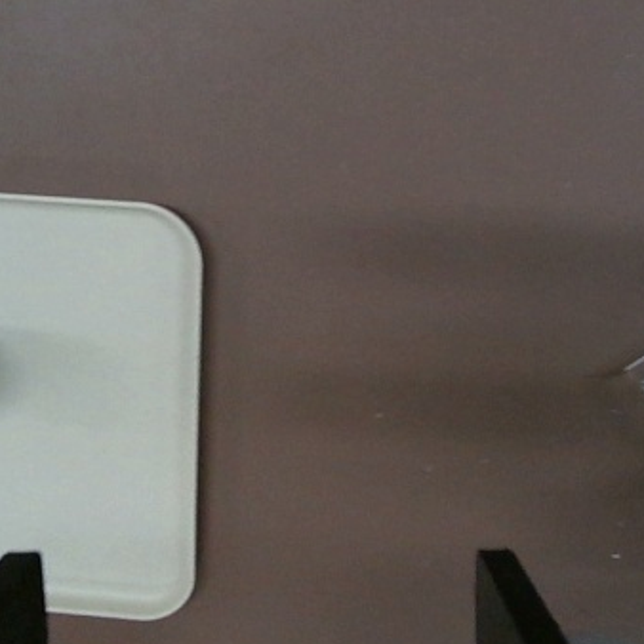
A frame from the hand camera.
- Give the distance from the end effector fingertips to the tray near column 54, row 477. Round it.
- 34 cm
